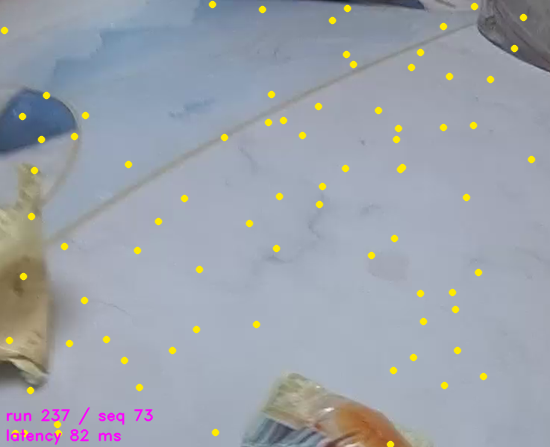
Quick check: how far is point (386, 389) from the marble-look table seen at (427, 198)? 4.9in.
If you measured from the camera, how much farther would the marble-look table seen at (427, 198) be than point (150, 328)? 2.8in.
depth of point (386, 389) 7.5in.
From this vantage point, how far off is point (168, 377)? 7.6in.
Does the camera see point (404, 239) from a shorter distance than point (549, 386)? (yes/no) No.
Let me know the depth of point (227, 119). 13.3in.
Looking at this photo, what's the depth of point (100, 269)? 9.3in.
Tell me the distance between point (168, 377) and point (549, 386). 5.8in.
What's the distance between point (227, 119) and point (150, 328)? 6.5in.
